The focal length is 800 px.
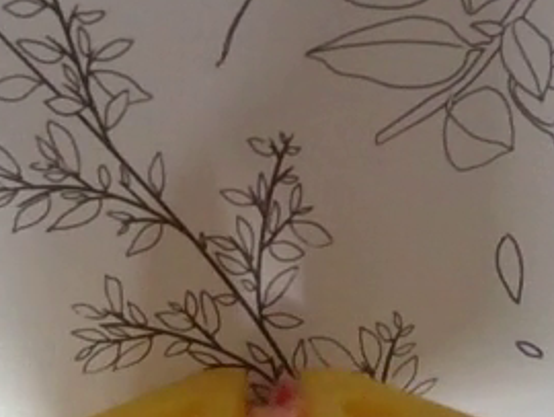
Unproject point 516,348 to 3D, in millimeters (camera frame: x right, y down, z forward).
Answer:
(29, 17, 101)

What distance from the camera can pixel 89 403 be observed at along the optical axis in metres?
0.096

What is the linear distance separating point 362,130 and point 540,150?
2.2 centimetres

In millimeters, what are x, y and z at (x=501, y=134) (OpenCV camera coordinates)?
(26, -9, 92)

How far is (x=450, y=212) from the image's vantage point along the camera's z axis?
94 millimetres

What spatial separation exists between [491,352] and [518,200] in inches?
0.77

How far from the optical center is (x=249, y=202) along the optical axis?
91 millimetres

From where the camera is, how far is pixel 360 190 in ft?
0.302

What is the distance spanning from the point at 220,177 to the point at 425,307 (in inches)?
1.17

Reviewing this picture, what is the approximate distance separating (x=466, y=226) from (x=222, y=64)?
0.035 meters

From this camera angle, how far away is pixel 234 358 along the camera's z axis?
3.80 inches

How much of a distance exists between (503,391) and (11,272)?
6.1cm

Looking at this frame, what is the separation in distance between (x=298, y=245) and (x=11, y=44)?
3.9cm

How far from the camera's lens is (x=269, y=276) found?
0.308 ft

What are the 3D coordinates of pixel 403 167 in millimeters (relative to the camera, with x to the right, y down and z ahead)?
(14, -5, 92)

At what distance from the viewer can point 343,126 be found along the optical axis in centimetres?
8.9

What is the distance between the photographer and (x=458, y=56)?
8.8cm

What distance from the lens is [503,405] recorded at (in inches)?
4.08
